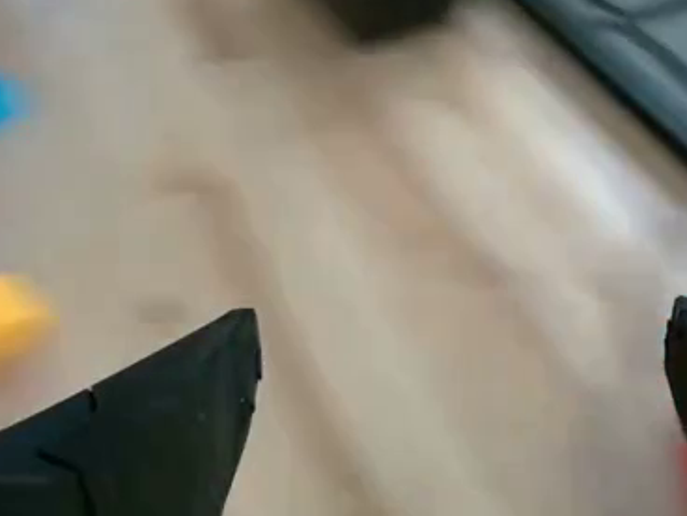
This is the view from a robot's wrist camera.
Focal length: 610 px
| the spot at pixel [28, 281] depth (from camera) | 30.3 cm. |
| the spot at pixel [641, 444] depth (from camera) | 23.7 cm. |
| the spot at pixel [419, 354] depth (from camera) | 26.8 cm. |
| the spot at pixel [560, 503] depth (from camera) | 22.8 cm. |
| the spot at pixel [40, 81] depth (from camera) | 38.8 cm. |
